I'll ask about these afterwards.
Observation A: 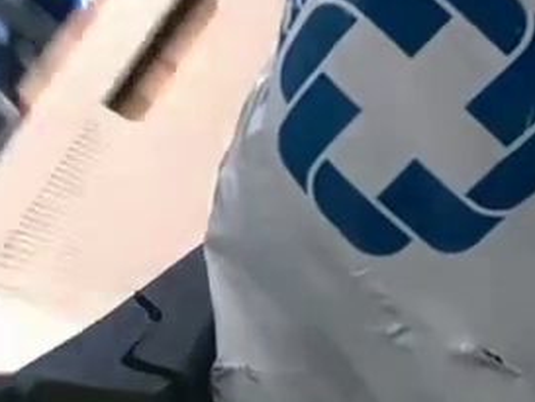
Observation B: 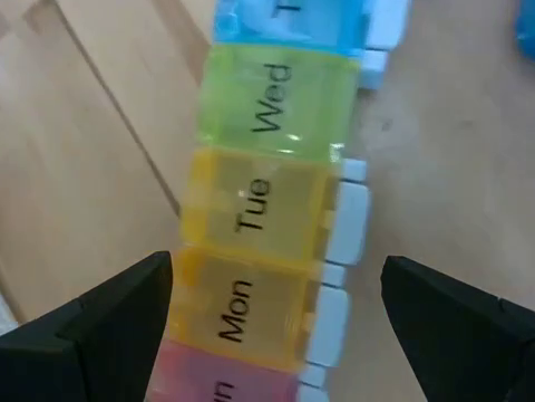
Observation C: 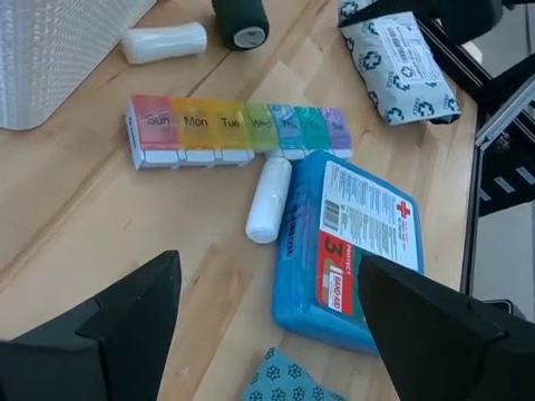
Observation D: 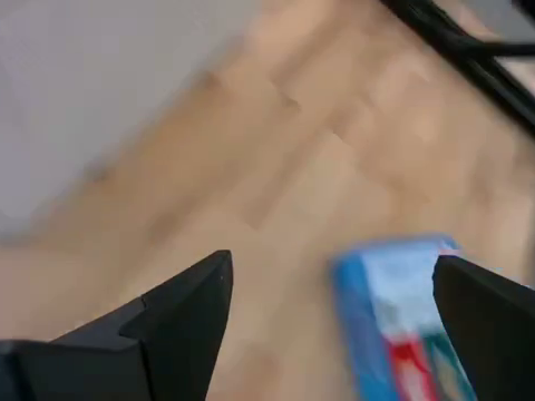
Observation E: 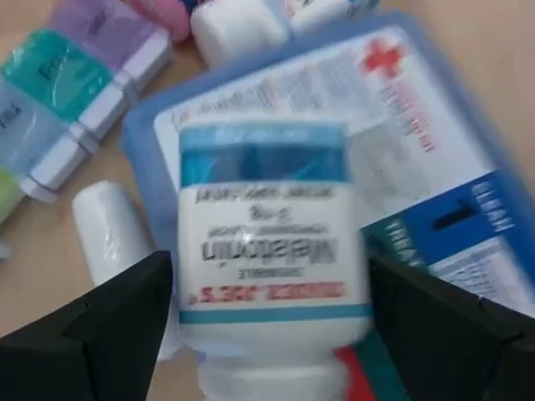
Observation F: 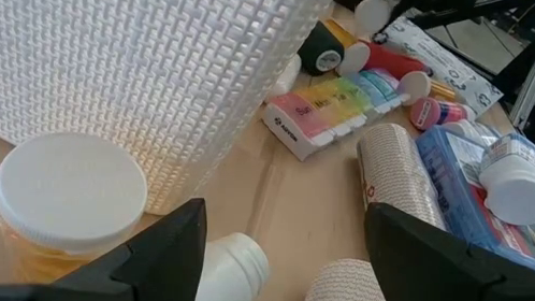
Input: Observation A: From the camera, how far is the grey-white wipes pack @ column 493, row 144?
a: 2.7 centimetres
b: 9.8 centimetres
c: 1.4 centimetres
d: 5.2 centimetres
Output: d
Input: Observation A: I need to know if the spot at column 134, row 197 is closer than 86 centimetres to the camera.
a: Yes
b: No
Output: a
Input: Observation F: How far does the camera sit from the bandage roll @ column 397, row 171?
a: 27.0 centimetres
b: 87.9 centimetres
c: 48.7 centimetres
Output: a
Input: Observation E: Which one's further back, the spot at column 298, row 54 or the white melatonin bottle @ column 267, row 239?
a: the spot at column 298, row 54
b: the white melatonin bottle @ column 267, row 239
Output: a
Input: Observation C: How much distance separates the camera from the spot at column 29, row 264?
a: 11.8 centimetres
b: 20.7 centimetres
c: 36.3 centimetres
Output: b
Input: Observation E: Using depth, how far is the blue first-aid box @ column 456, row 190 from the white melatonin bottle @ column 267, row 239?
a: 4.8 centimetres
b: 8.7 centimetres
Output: b
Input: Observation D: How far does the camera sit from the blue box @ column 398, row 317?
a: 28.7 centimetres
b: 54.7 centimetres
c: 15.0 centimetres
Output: a
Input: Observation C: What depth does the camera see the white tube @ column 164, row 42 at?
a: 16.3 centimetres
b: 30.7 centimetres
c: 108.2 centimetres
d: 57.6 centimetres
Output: b
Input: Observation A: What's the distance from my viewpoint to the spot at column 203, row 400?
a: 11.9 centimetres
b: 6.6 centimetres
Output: b
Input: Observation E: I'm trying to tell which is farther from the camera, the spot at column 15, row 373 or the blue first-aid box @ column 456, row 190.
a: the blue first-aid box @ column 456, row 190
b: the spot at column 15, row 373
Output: a
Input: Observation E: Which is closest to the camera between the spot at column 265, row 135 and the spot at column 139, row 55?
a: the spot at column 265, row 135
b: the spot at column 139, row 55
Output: a
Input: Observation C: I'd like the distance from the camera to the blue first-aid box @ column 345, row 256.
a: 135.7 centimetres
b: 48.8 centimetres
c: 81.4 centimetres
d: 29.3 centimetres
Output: d
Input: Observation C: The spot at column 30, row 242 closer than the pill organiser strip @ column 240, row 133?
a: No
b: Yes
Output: b
